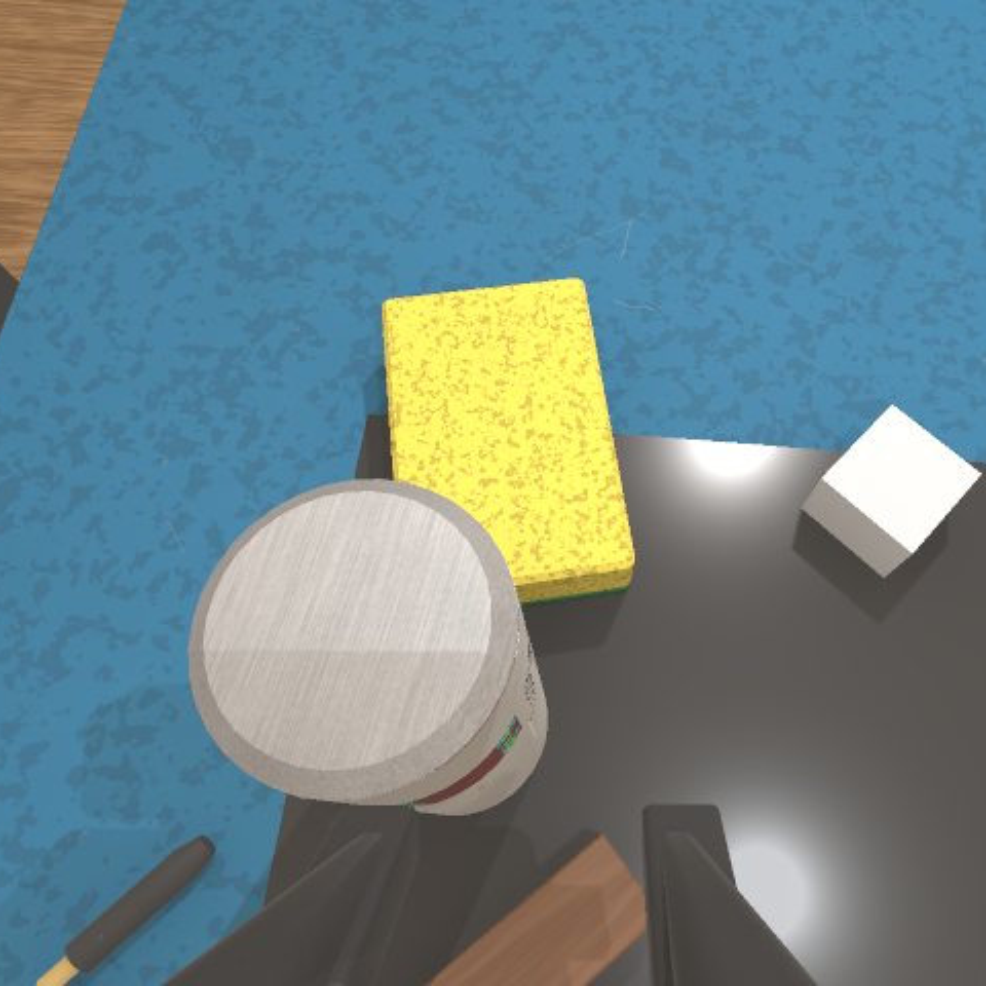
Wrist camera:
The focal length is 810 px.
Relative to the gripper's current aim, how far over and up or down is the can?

2.8 cm to the left; 1.1 cm up

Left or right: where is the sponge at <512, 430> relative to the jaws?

left

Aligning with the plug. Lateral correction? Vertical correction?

12.1 cm to the left; 9.6 cm down

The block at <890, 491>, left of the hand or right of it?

right

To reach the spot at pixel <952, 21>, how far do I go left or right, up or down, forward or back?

17.3 cm to the right; 20.1 cm up; 33.2 cm forward

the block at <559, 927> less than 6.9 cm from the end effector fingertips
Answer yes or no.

no

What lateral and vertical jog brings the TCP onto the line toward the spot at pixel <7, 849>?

16.5 cm to the left; 8.8 cm down

